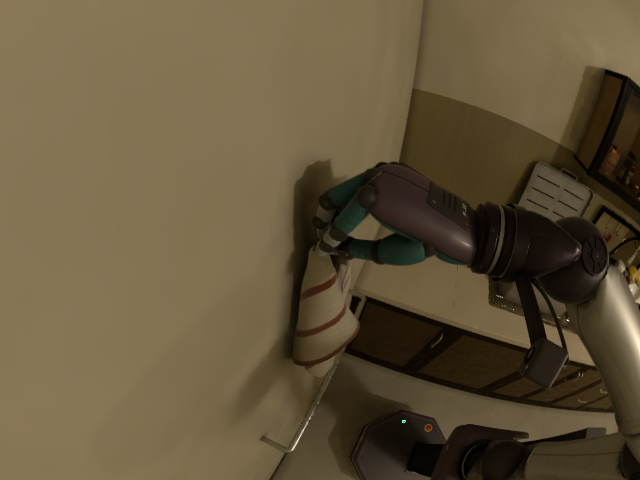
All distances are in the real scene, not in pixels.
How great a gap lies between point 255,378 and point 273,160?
0.265 metres

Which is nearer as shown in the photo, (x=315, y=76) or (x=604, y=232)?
(x=315, y=76)

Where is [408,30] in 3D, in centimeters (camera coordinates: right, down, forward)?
(24.5, -57.9, 49.4)

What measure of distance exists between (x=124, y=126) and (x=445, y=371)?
1666 mm

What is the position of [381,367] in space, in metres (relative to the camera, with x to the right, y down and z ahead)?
(0.419, 0.869, 1.529)

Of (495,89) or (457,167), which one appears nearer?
(495,89)

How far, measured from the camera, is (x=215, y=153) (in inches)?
4.77

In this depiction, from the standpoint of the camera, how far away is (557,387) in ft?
2.912

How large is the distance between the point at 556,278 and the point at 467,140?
42.43 inches

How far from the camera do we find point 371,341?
133.0cm

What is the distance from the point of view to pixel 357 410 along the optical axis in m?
1.329

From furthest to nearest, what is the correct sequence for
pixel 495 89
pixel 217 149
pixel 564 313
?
pixel 564 313 → pixel 495 89 → pixel 217 149

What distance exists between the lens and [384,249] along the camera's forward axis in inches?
7.64

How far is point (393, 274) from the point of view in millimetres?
1039

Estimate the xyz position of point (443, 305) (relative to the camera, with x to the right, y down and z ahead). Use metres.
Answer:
(0.509, 0.270, 0.927)

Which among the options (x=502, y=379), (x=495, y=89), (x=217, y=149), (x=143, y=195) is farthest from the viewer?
(x=502, y=379)

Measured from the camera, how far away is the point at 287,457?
1107 mm

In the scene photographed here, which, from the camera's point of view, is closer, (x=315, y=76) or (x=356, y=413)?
(x=315, y=76)

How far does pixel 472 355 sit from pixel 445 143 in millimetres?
1051

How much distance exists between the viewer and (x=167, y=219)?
10.6cm

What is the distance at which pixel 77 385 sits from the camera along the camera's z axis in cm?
6.3

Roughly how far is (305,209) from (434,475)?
711mm

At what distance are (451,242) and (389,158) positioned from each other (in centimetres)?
71.9
